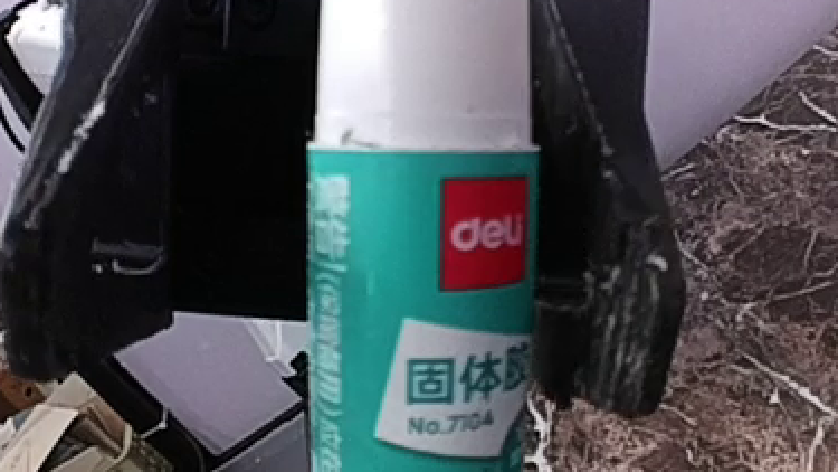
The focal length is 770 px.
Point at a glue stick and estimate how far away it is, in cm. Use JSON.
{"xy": [423, 155], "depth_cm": 6.6}
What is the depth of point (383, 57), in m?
0.068
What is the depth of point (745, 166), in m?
0.618
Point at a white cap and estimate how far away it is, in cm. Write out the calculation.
Location: (423, 61)
Edges: (320, 38), (528, 38)
Size in the image = 528 − 320 = 208 px
Real size ≈ 2.0 cm
Distance = focal length × real size / size in the image = 770 × 2.0 / 208 = 7.4 cm
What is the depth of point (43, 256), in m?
0.062
